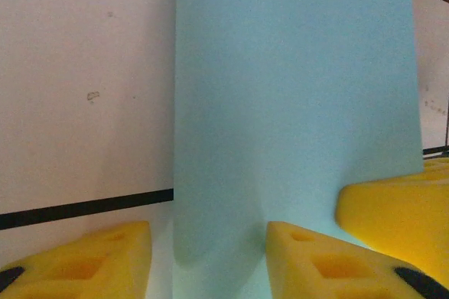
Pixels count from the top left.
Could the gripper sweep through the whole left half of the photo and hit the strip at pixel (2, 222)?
Yes
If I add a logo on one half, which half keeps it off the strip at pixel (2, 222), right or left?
Right
